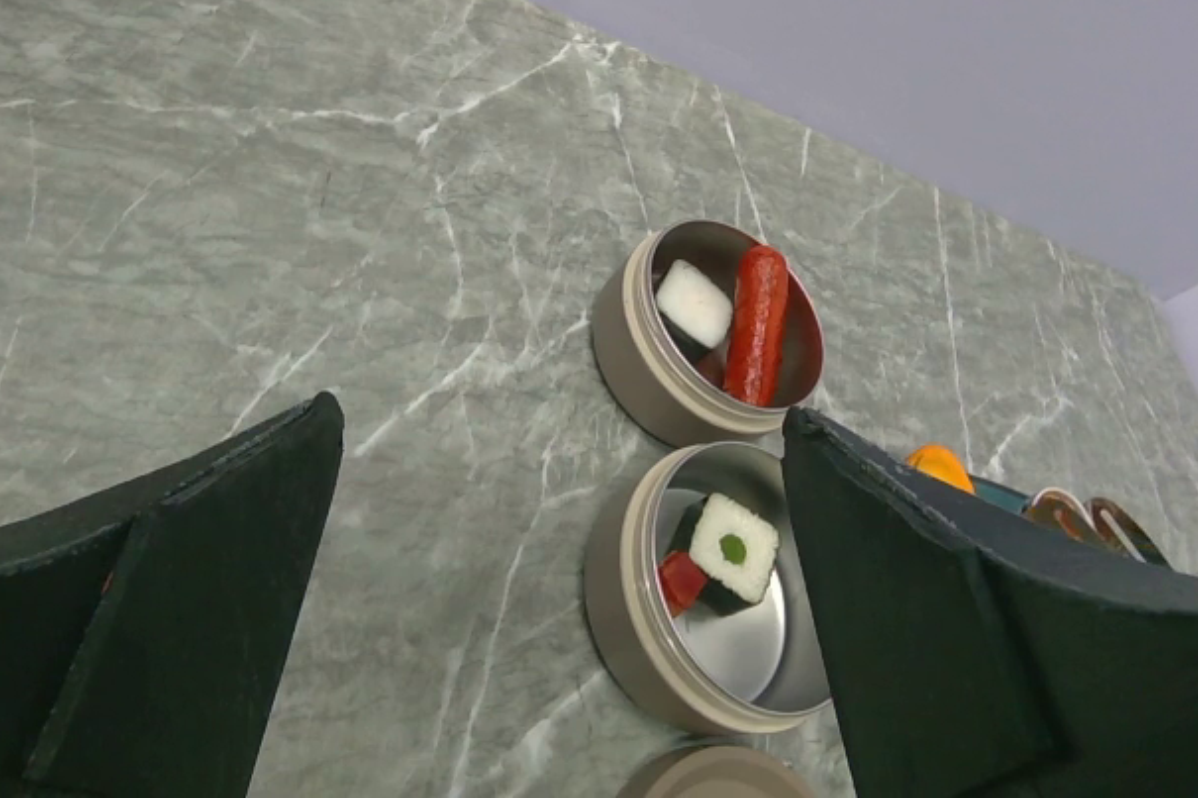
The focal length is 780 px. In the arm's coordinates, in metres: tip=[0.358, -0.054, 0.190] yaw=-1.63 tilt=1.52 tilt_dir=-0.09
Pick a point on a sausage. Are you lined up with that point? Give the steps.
Sausage: pixel (761, 298)
Going straight down, the gripper lands at: (333, 630)
Error right in the image: about 0.171 m
Error up in the image: about 0.177 m
Image right, in the arm's axes = (cos(yaw), sin(yaw)) = (cos(-1.63), sin(-1.63)) = (-0.059, -0.998)
Image up, in the arm's axes = (-sin(yaw), cos(yaw)) = (0.998, -0.059)
Move = error right * image right + error up * image up = 0.171 * (-0.059, -0.998) + 0.177 * (0.998, -0.059) = (0.167, -0.181) m
New position = tip + move = (0.358, -0.054) + (0.167, -0.181) = (0.525, -0.235) m
Length of the move = sqrt(0.167^2 + (-0.181)^2) = 0.246 m
Lined up (within 0.02 m)? 0.246 >= 0.02, so no
